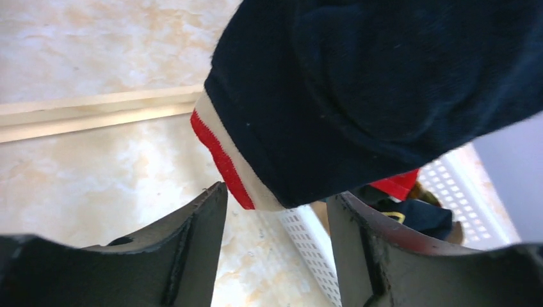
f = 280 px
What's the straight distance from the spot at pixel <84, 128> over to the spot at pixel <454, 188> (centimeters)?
44.9 centimeters

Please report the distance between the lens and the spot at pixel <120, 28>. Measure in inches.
13.2 inches

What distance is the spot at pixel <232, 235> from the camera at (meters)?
0.298 meters

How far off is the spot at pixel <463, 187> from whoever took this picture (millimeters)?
370 millimeters

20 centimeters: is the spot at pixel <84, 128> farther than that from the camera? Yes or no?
Yes

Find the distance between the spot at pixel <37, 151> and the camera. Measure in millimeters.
244 millimeters

